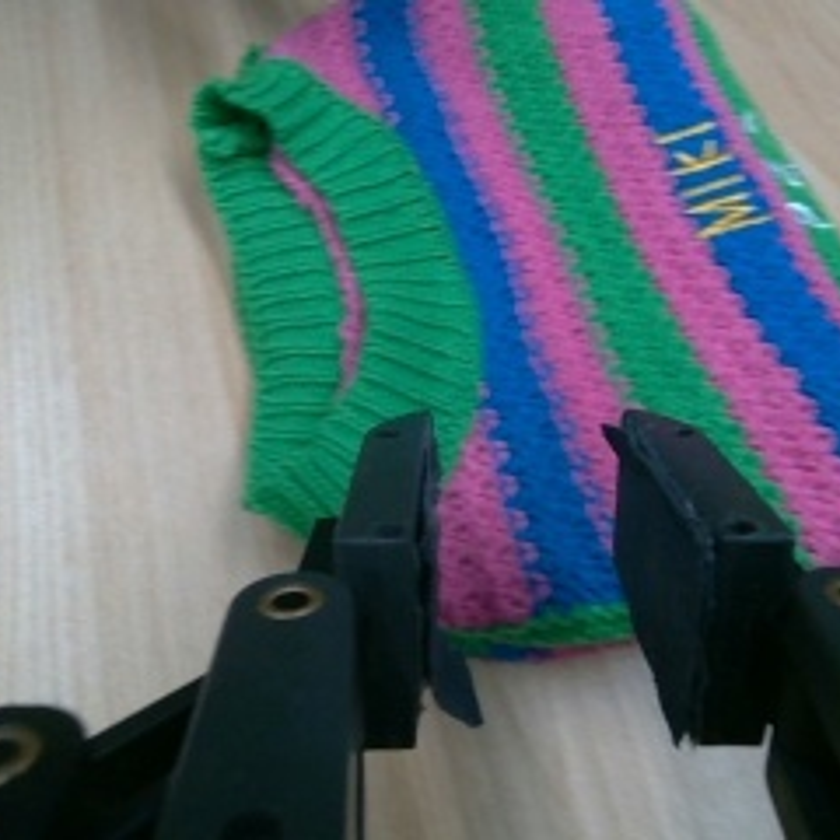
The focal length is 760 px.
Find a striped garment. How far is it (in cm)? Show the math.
Location: (540, 253)
Endpoints: (256, 390), (824, 214)
Apparent size = √((824 − 256)² + (390 − 214)²) = 595 px
Real size ≈ 12.9 cm
Depth = focal length × real size ÷ apparent size = 760 × 12.9 ÷ 595 = 16.5 cm
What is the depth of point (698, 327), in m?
0.157
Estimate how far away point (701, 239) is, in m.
0.166
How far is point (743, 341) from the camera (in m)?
0.155
